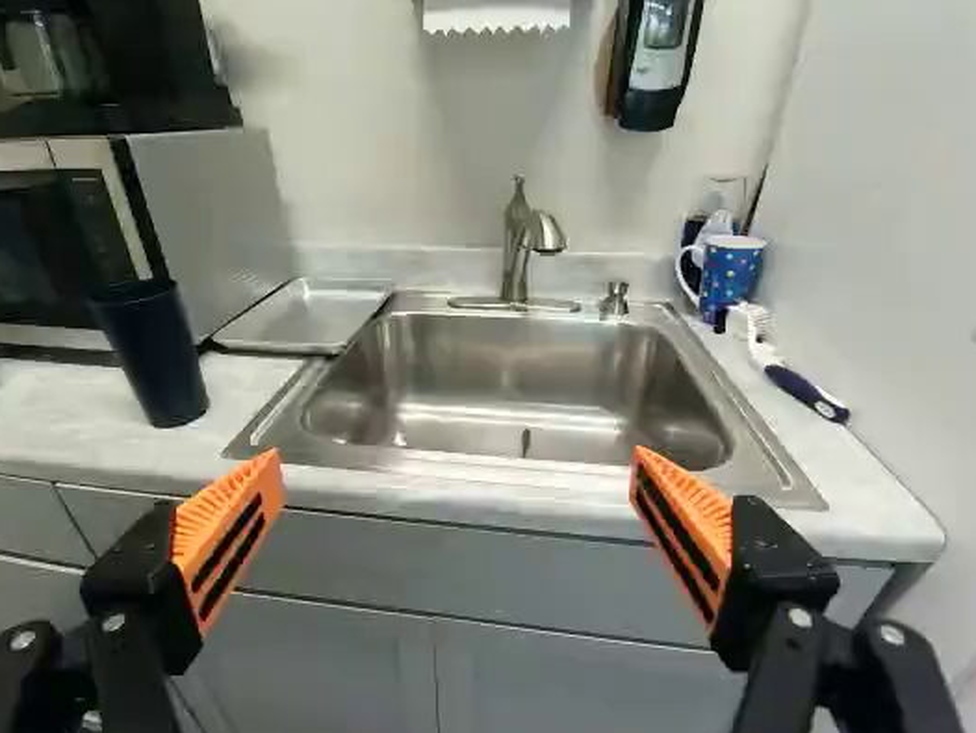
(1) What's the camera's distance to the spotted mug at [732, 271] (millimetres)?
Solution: 729 millimetres.
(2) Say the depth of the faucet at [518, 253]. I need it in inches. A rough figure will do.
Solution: 31 inches.
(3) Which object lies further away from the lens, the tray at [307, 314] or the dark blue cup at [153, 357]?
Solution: The tray.
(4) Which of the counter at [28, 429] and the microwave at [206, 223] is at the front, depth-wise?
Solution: The counter.
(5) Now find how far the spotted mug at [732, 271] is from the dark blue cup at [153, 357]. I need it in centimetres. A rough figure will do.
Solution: 85 centimetres.
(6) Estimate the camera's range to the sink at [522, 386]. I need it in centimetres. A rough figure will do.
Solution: 88 centimetres.
